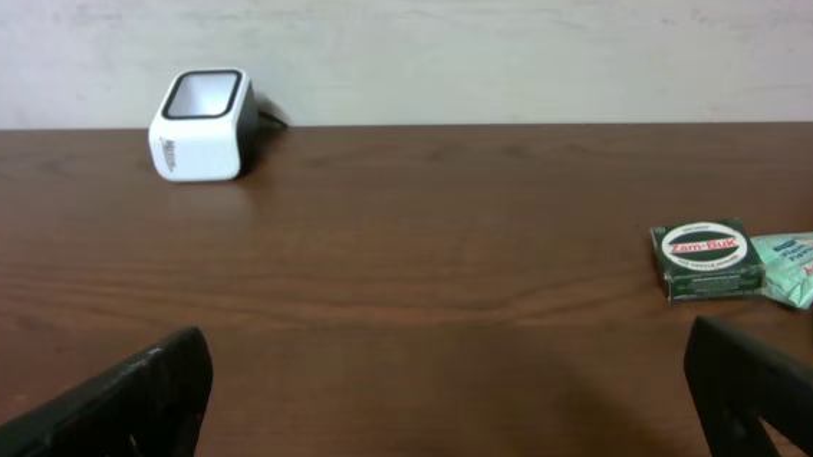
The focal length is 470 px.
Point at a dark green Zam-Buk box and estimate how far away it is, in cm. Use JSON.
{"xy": [710, 263], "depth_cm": 33.4}
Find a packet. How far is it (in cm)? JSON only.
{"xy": [809, 257], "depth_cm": 33.9}
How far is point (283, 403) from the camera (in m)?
0.27
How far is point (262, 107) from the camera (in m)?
0.61
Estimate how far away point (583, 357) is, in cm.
29.8
